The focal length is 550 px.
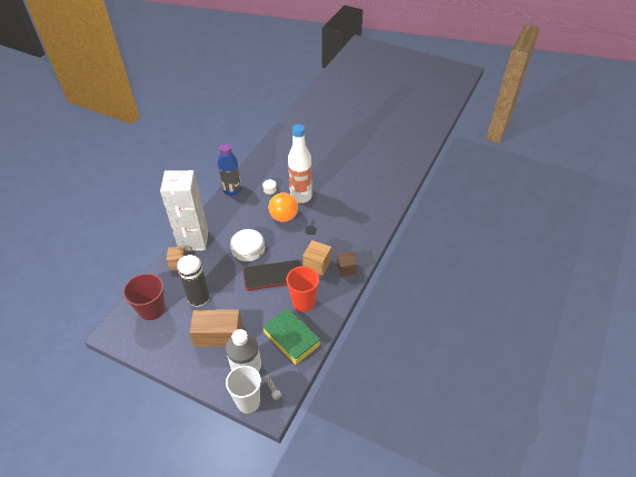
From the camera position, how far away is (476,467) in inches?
74.49

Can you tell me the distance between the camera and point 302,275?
4.176 ft

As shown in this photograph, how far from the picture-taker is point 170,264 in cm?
135.6

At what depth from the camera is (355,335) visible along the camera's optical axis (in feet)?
7.366

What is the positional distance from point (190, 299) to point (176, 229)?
0.606ft

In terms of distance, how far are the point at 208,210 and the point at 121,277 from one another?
1.128 m

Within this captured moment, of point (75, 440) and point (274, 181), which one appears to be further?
point (75, 440)

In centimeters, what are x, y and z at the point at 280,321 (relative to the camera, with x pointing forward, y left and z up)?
(123.8, 8.4, -18.8)

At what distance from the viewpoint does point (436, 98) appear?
183.7cm

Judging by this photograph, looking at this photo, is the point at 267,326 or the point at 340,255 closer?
the point at 267,326

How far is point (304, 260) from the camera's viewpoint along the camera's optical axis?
4.418 ft

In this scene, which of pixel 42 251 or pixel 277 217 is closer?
pixel 277 217

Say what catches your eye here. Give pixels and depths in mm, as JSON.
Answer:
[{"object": "bottle", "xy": [244, 350], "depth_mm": 1098}, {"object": "cup", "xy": [244, 386], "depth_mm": 1133}, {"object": "sponge", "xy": [291, 336], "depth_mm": 1214}]

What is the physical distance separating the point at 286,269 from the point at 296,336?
205mm

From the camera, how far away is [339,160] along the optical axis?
5.369 ft

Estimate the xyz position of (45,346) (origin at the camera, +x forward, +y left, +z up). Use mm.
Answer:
(2222, 1096, -433)

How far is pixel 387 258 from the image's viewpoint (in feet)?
8.230

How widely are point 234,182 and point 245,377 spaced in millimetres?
593
